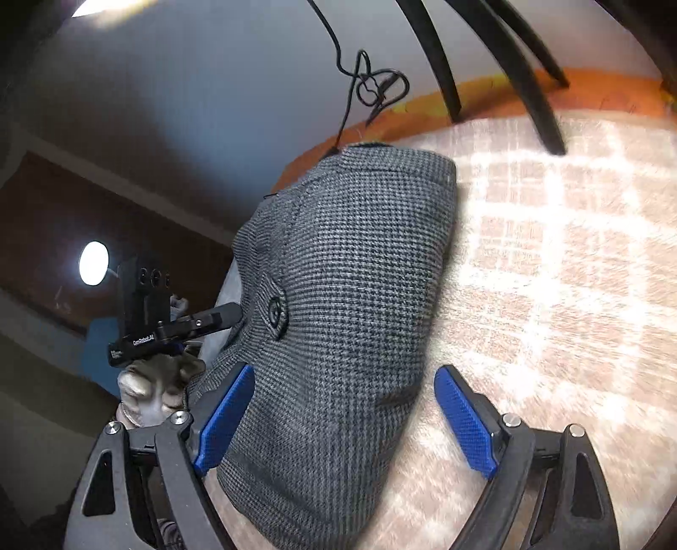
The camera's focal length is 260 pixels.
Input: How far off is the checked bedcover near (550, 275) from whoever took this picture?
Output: Approximately 3.2in
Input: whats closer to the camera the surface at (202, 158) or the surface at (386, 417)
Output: The surface at (386, 417)
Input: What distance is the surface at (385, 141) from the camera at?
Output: Approximately 9.0in
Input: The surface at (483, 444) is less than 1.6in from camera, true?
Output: No
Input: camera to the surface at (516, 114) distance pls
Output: Approximately 4.5in
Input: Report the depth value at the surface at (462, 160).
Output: Approximately 5.5in
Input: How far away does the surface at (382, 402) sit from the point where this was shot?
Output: Approximately 3.8in
